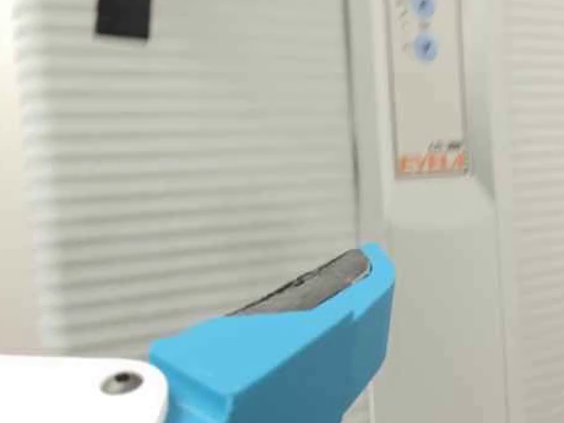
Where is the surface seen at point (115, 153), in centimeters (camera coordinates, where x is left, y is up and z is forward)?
(4.8, 1.7, 16.0)

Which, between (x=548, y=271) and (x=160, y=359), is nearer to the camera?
(x=160, y=359)

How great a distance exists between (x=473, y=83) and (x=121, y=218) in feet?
0.418

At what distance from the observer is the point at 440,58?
189mm

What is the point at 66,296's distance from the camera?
158 millimetres

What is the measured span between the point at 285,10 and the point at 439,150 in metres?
0.071

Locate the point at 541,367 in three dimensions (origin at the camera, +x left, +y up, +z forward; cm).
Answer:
(-9.8, -5.9, 21.1)

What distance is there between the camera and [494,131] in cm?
19.4

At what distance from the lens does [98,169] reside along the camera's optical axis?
0.159 metres

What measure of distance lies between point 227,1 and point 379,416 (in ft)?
0.469

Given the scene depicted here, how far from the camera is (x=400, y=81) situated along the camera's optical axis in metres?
0.186

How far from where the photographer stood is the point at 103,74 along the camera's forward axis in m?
0.158

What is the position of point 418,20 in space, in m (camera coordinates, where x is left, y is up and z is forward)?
(-0.047, 0.066, 0.187)

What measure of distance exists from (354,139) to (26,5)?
0.340 feet

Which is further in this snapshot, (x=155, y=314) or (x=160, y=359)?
(x=155, y=314)

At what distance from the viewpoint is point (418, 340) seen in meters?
0.190

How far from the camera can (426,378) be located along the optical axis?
19.1 cm

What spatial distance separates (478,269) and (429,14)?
0.298ft

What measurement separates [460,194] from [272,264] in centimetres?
7.2

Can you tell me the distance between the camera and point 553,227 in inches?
8.32

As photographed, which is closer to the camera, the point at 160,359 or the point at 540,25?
the point at 160,359
